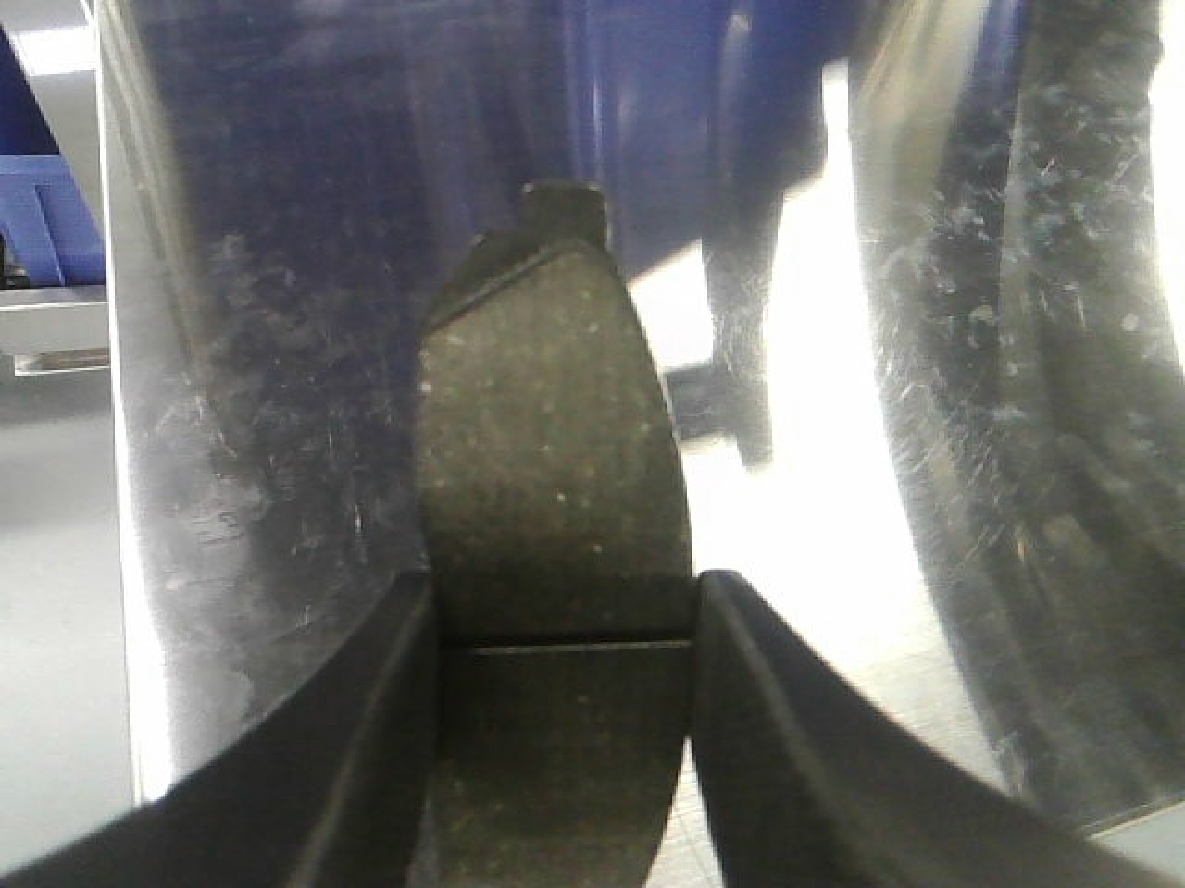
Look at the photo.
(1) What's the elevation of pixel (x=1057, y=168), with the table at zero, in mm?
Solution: 0 millimeters
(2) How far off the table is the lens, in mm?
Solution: 282 millimeters
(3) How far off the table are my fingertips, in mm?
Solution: 164 millimeters
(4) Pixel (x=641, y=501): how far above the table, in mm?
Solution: 182 millimeters
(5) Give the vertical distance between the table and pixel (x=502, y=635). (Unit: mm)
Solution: 171 millimeters
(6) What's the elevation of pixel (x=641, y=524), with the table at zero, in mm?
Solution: 181 millimeters
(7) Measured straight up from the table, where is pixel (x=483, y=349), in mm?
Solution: 191 millimeters
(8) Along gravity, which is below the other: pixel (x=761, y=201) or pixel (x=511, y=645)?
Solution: pixel (x=761, y=201)
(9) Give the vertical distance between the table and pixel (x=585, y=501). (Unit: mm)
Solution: 182 millimeters
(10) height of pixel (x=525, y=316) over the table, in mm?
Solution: 194 millimeters
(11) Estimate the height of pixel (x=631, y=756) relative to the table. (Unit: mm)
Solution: 162 millimeters
